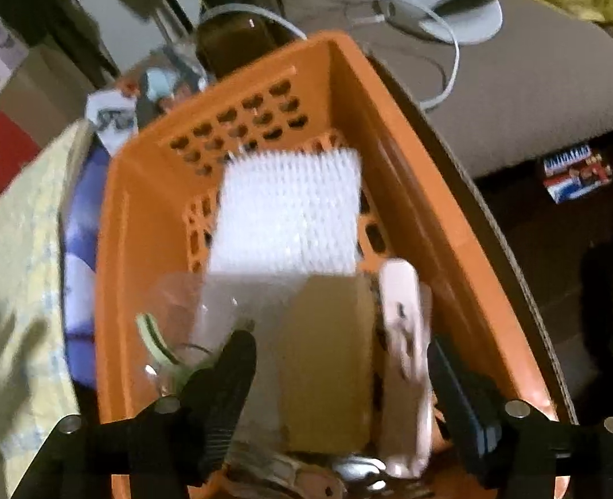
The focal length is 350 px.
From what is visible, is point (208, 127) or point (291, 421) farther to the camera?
point (208, 127)

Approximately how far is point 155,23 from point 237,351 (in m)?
1.135

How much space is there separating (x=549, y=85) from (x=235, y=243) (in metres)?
0.462

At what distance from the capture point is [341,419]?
0.140 m

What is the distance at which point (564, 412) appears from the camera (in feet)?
0.377

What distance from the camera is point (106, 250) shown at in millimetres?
241

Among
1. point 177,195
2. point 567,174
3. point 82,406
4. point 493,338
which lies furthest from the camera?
point 567,174

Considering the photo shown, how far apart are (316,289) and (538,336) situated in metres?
0.111

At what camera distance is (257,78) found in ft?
0.881

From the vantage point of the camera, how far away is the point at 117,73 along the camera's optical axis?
0.780 m

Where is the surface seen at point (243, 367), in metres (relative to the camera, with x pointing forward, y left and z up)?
(0.099, 0.019, -0.035)

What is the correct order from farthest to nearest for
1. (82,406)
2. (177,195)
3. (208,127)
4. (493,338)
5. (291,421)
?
(177,195) → (208,127) → (82,406) → (291,421) → (493,338)

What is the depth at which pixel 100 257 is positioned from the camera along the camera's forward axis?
0.241 m

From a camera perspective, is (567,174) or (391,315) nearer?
(391,315)

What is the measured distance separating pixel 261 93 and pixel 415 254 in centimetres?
18.5

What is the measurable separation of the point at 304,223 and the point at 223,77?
0.203 metres

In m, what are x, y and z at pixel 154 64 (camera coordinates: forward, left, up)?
(0.633, 0.334, 0.389)

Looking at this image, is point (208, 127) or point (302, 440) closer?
point (302, 440)

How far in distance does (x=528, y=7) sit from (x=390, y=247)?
56.5 centimetres

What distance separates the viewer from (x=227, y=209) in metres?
0.285

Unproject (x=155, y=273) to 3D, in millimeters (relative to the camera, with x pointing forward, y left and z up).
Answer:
(280, 128, -20)

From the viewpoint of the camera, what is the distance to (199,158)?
12.66 inches

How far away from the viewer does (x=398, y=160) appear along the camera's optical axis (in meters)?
0.187
